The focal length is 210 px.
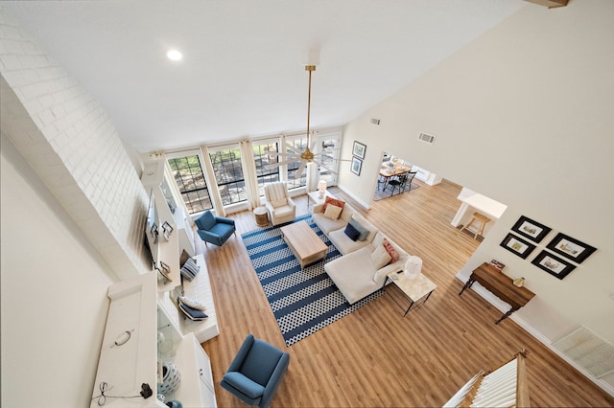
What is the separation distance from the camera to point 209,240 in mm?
4914

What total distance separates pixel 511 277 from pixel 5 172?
603cm

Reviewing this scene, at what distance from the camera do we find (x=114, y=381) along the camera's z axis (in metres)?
1.51

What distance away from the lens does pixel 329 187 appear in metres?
7.77

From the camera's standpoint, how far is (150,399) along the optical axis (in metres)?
1.40

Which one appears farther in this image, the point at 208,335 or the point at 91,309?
the point at 208,335

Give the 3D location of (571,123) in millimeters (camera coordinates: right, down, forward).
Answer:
(3284, -1007, 2631)

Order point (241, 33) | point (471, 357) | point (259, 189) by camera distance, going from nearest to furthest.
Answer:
1. point (241, 33)
2. point (471, 357)
3. point (259, 189)

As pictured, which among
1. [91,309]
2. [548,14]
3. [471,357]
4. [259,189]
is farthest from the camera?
[259,189]

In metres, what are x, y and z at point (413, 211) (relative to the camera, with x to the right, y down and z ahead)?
(3.33, 0.22, 6.59)

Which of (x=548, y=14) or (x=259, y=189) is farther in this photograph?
(x=259, y=189)

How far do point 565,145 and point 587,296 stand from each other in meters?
2.13

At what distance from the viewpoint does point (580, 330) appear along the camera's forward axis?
3.04 metres

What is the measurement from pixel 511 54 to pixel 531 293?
363cm

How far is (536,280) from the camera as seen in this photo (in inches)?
132

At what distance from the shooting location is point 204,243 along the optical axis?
5.33m

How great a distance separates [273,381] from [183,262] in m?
2.71

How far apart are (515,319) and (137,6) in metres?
6.46

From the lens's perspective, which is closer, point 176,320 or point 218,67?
point 218,67

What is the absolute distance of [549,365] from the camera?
3.22 m

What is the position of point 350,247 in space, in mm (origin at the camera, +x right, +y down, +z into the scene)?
(966, 966, 4684)

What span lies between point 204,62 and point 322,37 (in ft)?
4.54

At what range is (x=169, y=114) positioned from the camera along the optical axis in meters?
3.32
